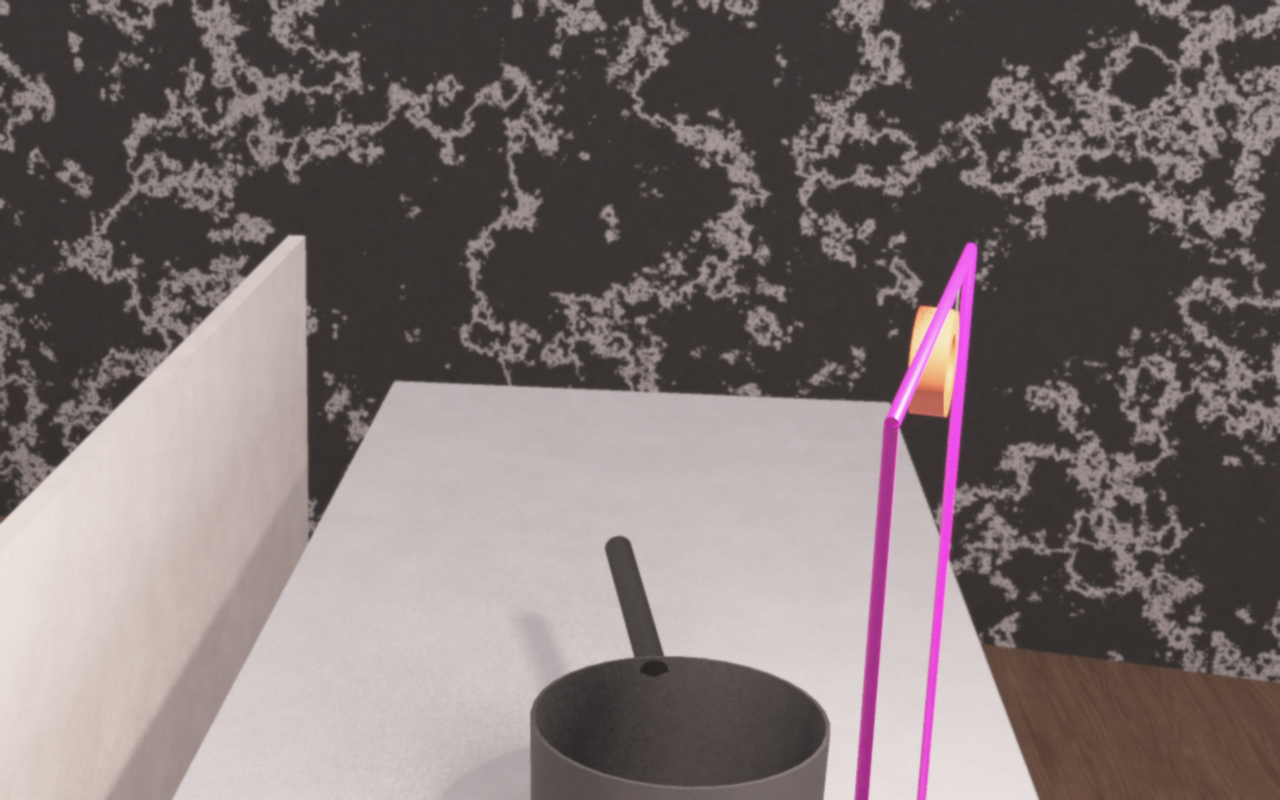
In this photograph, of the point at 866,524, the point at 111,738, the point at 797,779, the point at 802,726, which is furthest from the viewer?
the point at 866,524

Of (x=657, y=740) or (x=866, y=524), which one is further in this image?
(x=866, y=524)

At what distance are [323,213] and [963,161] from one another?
1.341 metres

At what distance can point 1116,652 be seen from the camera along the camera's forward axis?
3.862 metres

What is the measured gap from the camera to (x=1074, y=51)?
3572mm

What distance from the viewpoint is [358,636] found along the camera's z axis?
165.6cm

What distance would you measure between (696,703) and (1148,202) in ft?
8.201

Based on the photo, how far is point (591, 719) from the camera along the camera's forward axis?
1.349 meters

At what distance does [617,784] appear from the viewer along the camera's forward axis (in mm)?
1179

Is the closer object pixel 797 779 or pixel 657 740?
pixel 797 779

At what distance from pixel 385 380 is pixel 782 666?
2564mm

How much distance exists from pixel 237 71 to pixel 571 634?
8.509ft

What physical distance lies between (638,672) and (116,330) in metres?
3.103

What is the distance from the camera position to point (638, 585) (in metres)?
1.444

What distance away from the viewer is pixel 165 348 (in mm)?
4198

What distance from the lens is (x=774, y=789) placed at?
1191 mm

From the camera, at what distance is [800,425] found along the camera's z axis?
2.315 m

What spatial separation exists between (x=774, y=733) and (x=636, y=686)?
104 millimetres

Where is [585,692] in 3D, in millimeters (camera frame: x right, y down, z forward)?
(-38, 206, 1339)

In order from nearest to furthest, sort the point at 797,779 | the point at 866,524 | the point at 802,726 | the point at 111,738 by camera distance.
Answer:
the point at 797,779 < the point at 802,726 < the point at 111,738 < the point at 866,524

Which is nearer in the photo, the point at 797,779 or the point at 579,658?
the point at 797,779

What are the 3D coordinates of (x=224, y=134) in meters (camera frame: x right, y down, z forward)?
(-0.880, -0.562, 4.029)

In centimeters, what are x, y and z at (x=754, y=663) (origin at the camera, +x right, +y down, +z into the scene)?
(9.8, 22.6, 163.4)
